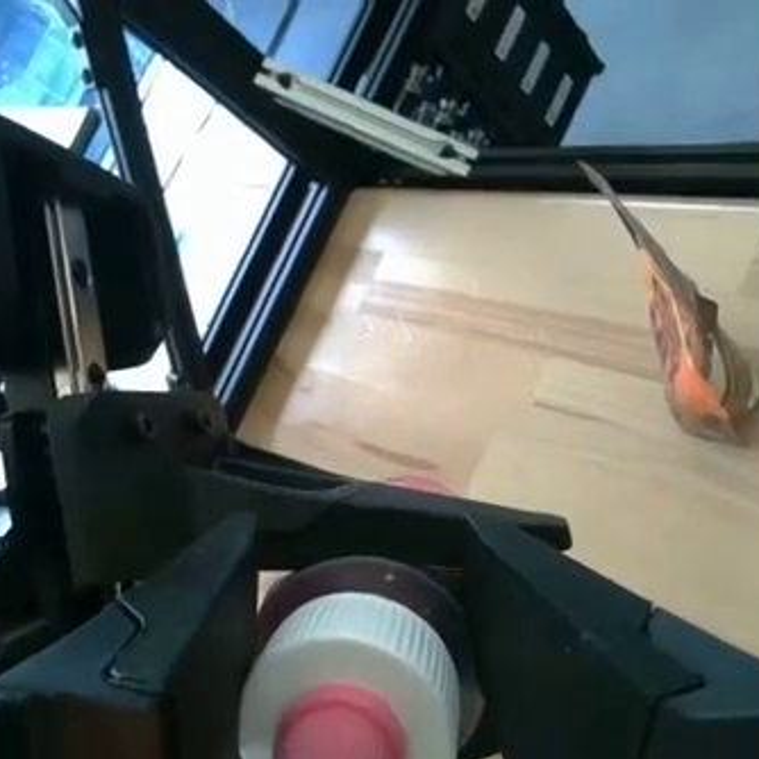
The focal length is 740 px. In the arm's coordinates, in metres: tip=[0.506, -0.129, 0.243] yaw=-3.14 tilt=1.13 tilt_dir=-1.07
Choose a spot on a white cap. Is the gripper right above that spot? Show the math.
White cap: at (287, 660)
Going straight down, the gripper lands at: (375, 552)
Offset right in the image ≈ 0.004 m
Offset up in the image ≈ -0.021 m
Image right, in the arm's axes = (cos(yaw), sin(yaw)) = (cos(-3.14), sin(-3.14)) = (-1.000, -0.002)
Image up, in the arm's axes = (-sin(yaw), cos(yaw)) = (0.002, -1.000)
Move = offset right * image right + offset up * image up = 0.004 * (-1.000, -0.002) + (-0.021) * (0.002, -1.000) = (-0.004, 0.021) m
Target = tip + move = (0.506, -0.129) + (-0.004, 0.021) = (0.502, -0.108) m
Length of the move = sqrt((-0.004)^2 + 0.021^2) = 0.021 m
Lined up (within 0.02 m)? 0.021 >= 0.02, so no
